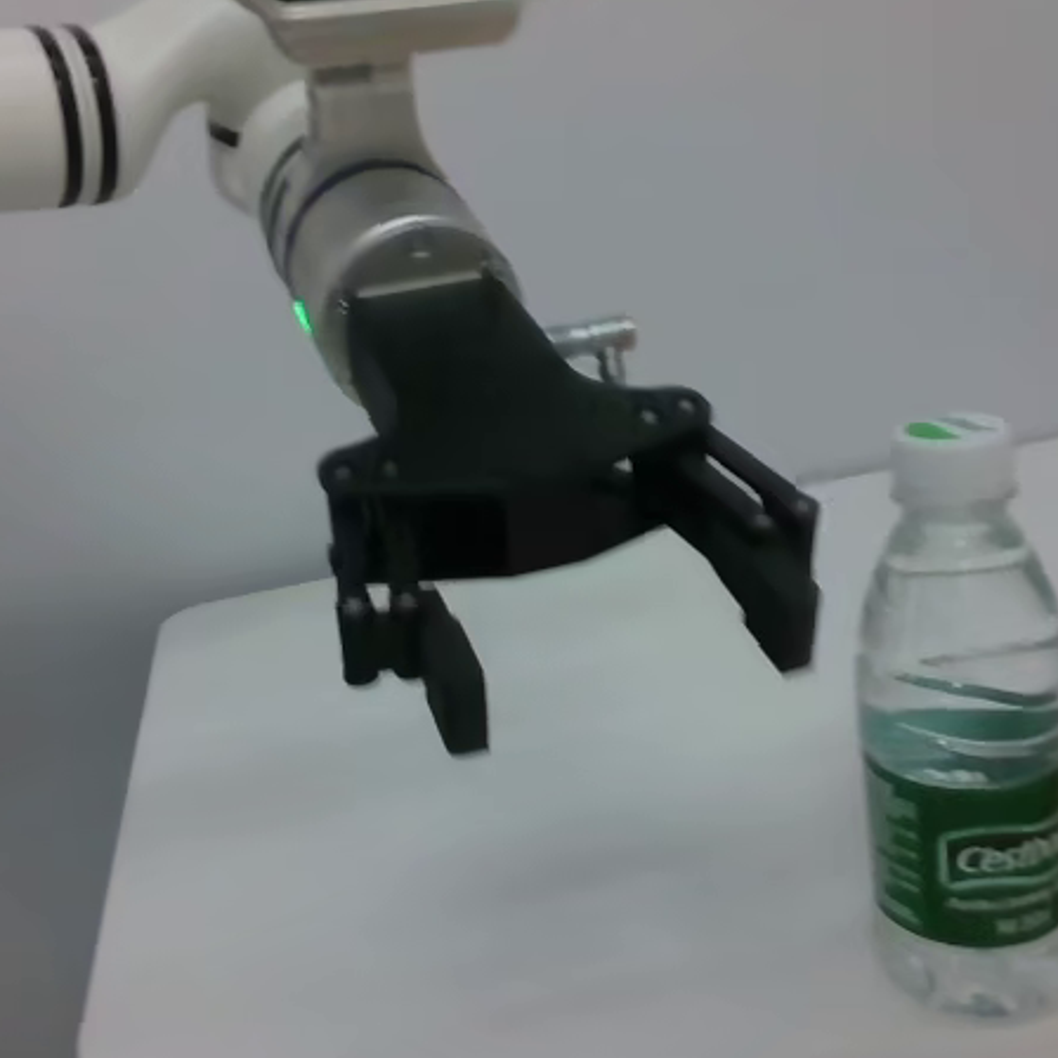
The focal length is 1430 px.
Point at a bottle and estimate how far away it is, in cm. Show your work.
Pixel: (964, 721)
Endpoints: (954, 414), (976, 1016)
Apparent span = sqrt((976 - 954)^2 + (1016 - 414)^2) = 602 px
True span ≈ 17.9 cm
Depth = focal length * true span / apparent span = 1430 * 17.9 / 602 = 42.5 cm
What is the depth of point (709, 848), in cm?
53.2
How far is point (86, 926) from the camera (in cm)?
92.5
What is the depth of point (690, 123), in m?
0.79
